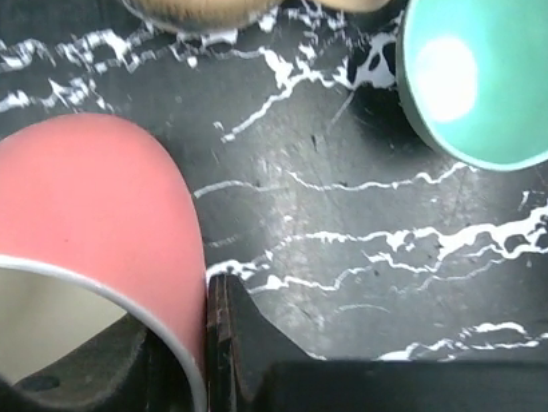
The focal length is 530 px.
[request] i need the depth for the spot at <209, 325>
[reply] 4.5 inches
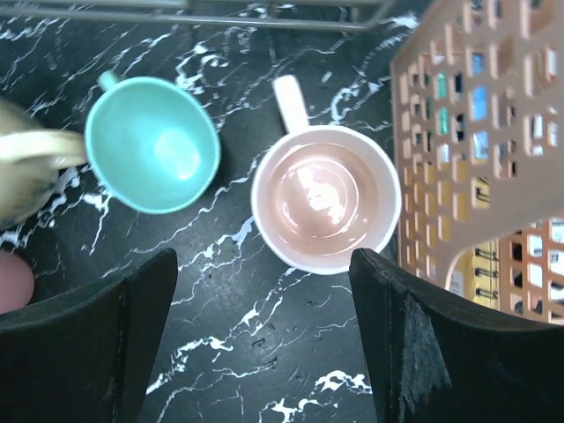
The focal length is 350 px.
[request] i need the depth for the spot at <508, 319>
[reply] 2.8 inches
